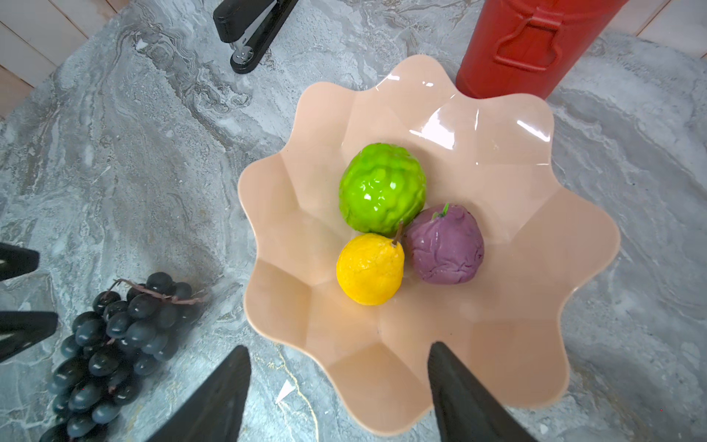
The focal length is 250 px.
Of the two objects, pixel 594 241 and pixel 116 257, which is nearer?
pixel 594 241

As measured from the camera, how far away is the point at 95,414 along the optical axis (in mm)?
194

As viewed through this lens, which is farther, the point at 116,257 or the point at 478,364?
the point at 116,257

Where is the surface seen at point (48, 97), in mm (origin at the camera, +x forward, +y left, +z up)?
(369, 432, 168)

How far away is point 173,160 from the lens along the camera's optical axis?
29.9 centimetres

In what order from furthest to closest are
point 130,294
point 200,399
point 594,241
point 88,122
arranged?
point 88,122 > point 130,294 > point 594,241 > point 200,399

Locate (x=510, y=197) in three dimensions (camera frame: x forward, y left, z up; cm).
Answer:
(19.7, -14.0, 1.4)

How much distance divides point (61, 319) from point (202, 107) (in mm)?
267

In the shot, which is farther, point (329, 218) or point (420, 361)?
point (329, 218)

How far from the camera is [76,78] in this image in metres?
0.37

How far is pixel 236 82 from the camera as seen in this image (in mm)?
323

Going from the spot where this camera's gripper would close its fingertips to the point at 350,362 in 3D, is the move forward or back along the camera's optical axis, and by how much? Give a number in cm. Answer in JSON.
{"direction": "forward", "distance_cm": 7.3}

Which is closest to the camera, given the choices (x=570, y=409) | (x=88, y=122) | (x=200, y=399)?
(x=200, y=399)

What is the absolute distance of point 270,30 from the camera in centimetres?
33.4

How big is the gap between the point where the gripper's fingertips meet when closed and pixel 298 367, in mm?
142

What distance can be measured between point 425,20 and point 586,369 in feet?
1.22

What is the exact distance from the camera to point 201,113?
31.5cm

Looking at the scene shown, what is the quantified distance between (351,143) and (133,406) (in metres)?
0.30

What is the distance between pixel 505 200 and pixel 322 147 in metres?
0.16

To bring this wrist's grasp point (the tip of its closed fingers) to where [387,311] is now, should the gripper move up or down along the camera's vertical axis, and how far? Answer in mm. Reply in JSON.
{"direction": "down", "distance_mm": 23}

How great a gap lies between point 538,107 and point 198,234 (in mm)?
321

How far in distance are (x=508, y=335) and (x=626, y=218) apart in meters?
0.16

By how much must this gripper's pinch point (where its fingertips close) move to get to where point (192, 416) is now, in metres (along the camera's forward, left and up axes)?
(-0.034, 0.034, 0.004)

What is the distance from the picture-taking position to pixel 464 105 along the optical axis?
210mm

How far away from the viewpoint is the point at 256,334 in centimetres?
22.6

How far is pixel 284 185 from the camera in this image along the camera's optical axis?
0.715ft

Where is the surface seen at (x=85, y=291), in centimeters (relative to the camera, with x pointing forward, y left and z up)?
(26.3, 26.8, -7.5)
